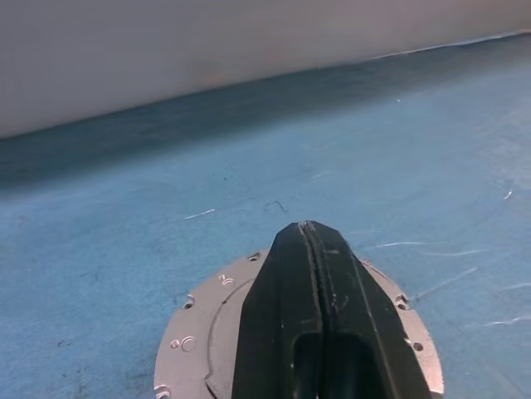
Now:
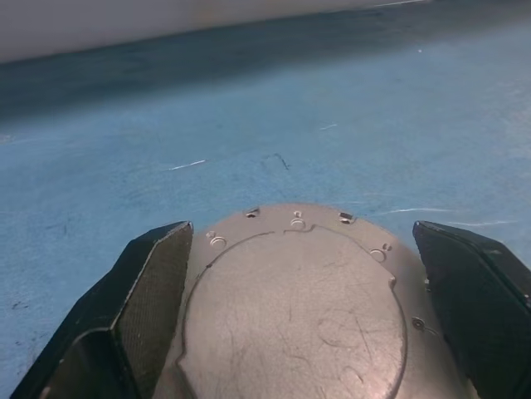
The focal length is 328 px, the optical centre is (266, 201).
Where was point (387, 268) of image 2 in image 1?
hidden
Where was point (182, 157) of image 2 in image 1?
[193, 208]
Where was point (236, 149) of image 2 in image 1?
[241, 198]
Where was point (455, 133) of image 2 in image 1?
[431, 174]
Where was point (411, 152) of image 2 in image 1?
[393, 193]
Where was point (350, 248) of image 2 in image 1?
hidden
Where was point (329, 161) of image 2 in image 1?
[322, 205]
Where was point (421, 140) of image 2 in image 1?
[401, 181]
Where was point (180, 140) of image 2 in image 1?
[191, 193]
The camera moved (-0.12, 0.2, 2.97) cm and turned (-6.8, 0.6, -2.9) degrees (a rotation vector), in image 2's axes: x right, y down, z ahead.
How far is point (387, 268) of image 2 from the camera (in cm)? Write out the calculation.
Match in image 1: hidden, so can't triangulate
Depth ~ 9.8 cm
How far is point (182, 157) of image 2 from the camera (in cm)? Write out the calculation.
Match in image 1: (193, 208)
Lens distortion: small
Corrected for the turn = (193, 208) rotated by (6.8, -0.6, 2.9) degrees = (190, 165)
Shift in x = 190 - 182 = 8 px, too small to triangulate
Depth ~ 20.8 cm
